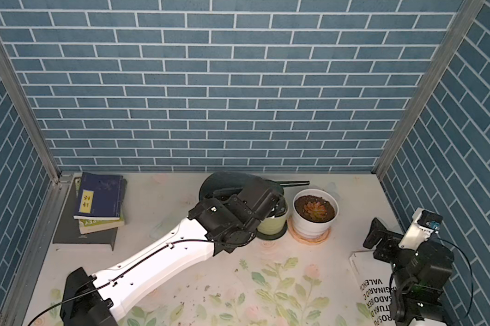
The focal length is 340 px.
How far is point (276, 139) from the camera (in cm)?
115.9
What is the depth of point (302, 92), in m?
1.024
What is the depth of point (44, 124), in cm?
111.1
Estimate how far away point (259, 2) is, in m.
0.826
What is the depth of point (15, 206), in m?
1.026
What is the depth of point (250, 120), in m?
1.102
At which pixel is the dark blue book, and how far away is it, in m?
(93, 186), 1.087 m
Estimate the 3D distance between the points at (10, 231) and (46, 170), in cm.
30.5
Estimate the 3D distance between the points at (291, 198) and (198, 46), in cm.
50.0
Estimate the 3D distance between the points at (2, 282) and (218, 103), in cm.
81.4
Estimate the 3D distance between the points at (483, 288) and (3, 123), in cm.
131.8
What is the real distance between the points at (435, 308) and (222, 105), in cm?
75.0
